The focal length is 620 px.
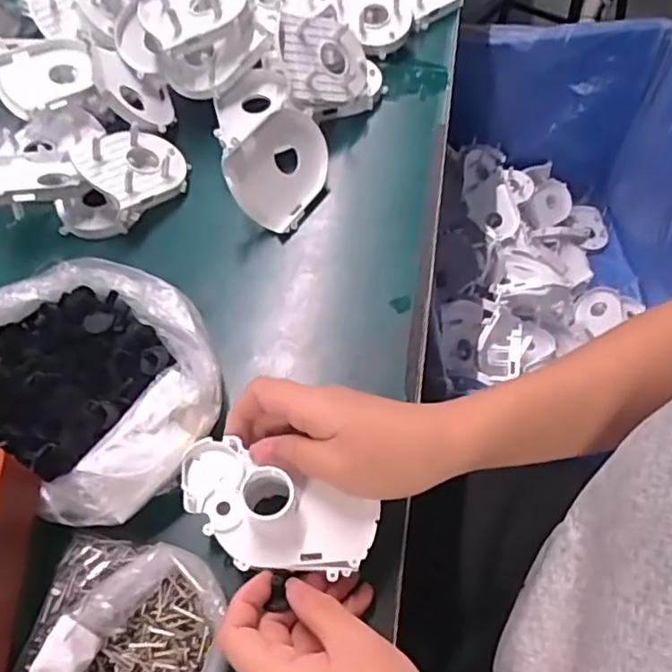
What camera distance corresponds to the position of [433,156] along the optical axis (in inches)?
20.12

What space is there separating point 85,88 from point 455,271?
0.411 metres

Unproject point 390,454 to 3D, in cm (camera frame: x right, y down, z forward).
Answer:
(2.6, 5.8, 29.5)

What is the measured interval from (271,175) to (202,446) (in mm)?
223

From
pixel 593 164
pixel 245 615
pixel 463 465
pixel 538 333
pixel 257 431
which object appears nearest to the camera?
pixel 245 615

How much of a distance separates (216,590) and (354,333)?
0.187 metres

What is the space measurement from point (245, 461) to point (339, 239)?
0.201 m

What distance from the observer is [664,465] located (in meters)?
0.245

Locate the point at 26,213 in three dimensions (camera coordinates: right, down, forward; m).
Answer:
(-0.231, -0.089, 0.475)

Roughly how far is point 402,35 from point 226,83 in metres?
0.162

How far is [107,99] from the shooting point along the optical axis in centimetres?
47.9

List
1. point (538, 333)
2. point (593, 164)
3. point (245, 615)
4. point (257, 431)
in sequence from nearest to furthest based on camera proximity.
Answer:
1. point (245, 615)
2. point (257, 431)
3. point (538, 333)
4. point (593, 164)

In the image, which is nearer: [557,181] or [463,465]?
[463,465]

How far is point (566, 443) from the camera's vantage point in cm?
34.4

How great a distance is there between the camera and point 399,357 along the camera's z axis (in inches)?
15.93

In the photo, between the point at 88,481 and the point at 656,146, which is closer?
the point at 88,481

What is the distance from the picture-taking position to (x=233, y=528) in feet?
1.033

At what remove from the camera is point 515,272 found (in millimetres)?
735

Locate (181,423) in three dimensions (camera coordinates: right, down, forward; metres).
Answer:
(-0.088, 0.051, 0.351)

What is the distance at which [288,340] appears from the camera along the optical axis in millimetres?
419

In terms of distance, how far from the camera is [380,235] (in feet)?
1.550

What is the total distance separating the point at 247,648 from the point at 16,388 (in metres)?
0.214

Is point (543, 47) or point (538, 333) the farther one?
point (543, 47)
